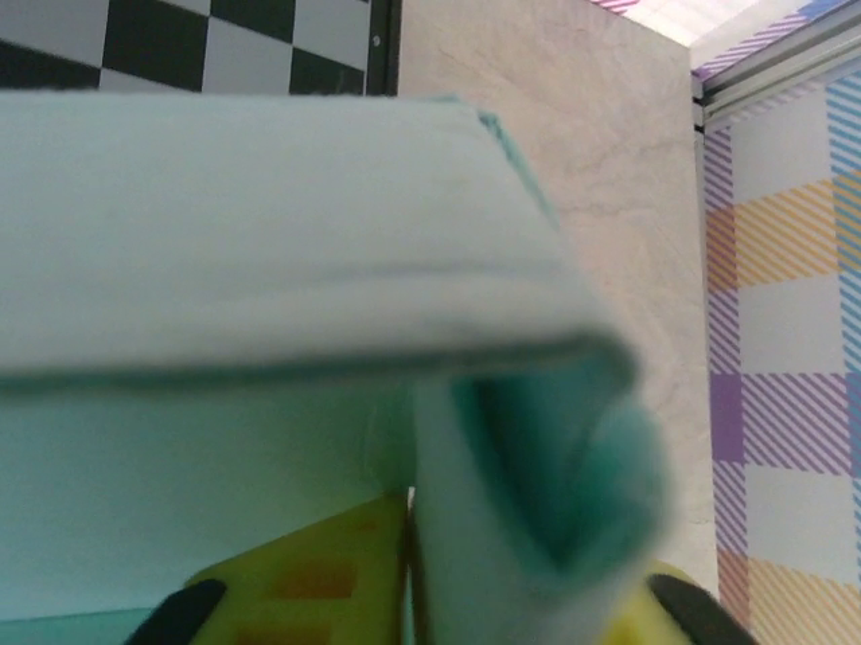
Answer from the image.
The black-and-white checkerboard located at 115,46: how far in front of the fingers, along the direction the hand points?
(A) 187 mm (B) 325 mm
A
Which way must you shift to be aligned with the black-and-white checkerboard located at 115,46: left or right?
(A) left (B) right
A
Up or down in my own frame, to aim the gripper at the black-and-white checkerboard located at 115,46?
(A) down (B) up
B
